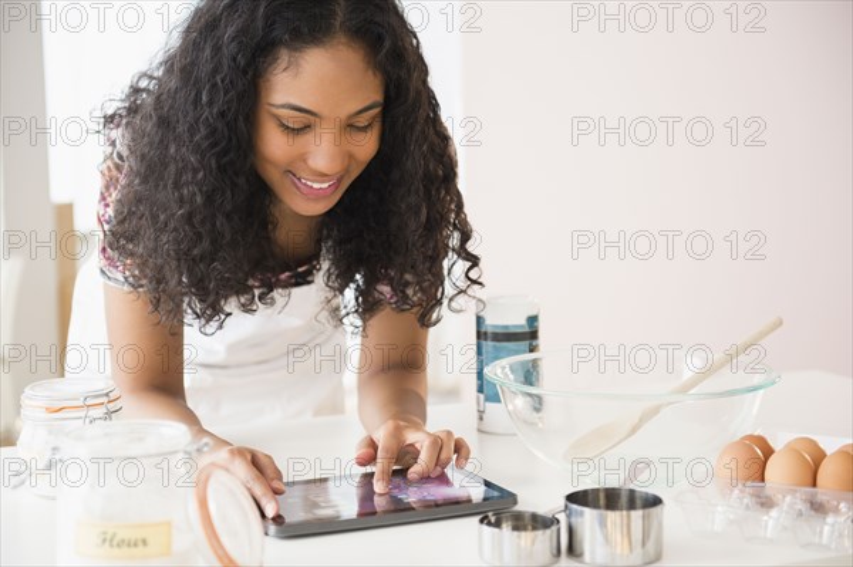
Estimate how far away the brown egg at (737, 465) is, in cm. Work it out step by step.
Endpoints: (715, 462), (766, 462)
Physical span: about 4.9 cm
Span in pixels = 766 - 715 = 51 px
Focal length: about 2140 px
Depth = focal length * physical span / span in pixels = 2140 * 4.9 / 51 = 205.6 cm
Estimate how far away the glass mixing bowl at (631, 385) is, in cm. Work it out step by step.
Endpoints: (484, 374), (776, 383)
Physical span: about 28.7 cm
Span in pixels = sqrt((776 - 484)^2 + (383 - 374)^2) = 292 px
Depth = focal length * physical span / span in pixels = 2140 * 28.7 / 292 = 210.3 cm
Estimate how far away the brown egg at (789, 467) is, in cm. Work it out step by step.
Endpoints: (764, 470), (815, 470)
Physical span: about 4.9 cm
Span in pixels = 815 - 764 = 51 px
Depth = focal length * physical span / span in pixels = 2140 * 4.9 / 51 = 205.6 cm
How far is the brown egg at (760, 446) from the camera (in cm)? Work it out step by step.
Endpoints: (745, 435), (770, 456)
Physical span: about 3.3 cm
Span in pixels = sqrt((770 - 745)^2 + (456 - 435)^2) = 33 px
Depth = focal length * physical span / span in pixels = 2140 * 3.3 / 33 = 214.0 cm
